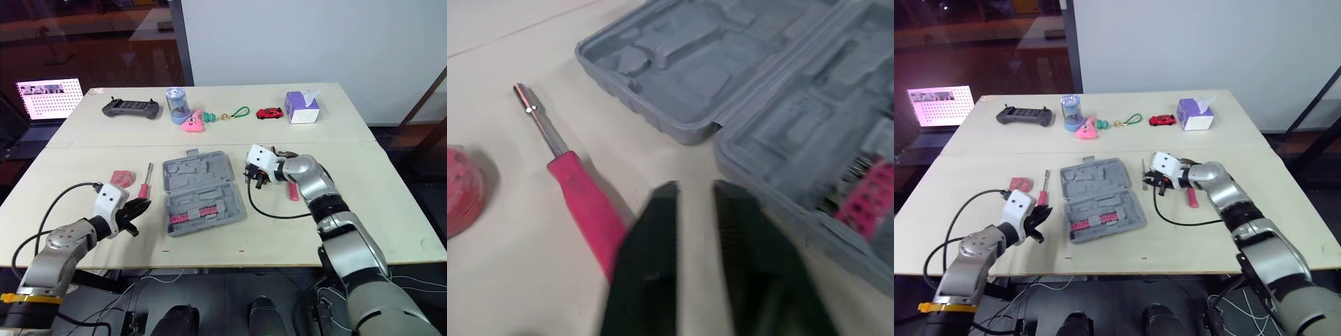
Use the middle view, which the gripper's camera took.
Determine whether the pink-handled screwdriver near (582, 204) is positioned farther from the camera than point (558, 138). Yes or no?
No
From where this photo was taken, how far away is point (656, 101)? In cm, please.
The depth is 18.6 centimeters.
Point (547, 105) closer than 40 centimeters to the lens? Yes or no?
Yes
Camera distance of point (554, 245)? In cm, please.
About 14.0 centimeters from the camera.
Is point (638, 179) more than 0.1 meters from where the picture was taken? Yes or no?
Yes
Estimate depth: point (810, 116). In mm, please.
164 millimeters, roughly.
